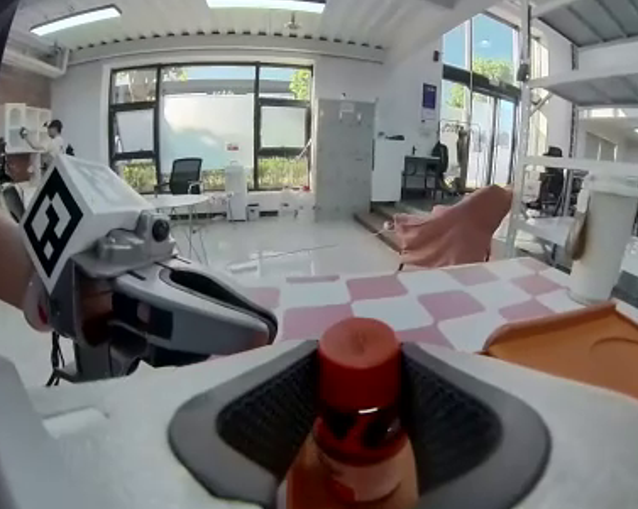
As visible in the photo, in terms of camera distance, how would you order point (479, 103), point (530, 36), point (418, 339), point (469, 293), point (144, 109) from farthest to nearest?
point (479, 103), point (144, 109), point (530, 36), point (469, 293), point (418, 339)

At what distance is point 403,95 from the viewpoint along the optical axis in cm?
368.2

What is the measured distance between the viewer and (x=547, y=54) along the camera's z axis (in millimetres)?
3494

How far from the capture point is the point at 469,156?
427.0 centimetres

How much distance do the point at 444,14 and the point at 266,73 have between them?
2852 mm

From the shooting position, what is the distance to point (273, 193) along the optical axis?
394.2cm

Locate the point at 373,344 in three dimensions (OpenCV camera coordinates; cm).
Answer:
(2.1, 3.6, 9.9)

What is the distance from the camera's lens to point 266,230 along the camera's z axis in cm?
357.5

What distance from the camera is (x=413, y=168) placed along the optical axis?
4.118 metres

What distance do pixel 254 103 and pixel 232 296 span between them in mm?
4425

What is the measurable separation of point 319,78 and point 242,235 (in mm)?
2671

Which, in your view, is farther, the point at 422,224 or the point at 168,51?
the point at 168,51

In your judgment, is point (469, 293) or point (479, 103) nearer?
point (469, 293)

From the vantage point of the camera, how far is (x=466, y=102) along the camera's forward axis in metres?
3.865

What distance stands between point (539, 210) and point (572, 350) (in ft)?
13.425

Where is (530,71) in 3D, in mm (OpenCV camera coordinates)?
(1068, -925, 828)

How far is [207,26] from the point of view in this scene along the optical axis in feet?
8.803

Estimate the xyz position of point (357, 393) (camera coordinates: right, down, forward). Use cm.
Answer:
(1.3, 5.3, 9.2)

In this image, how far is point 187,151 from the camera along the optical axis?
3.846 m

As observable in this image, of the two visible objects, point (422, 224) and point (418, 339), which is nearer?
point (418, 339)

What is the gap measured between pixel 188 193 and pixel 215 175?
919 millimetres

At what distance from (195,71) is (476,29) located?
17.817 feet

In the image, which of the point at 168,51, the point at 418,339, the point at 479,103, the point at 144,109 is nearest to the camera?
the point at 418,339
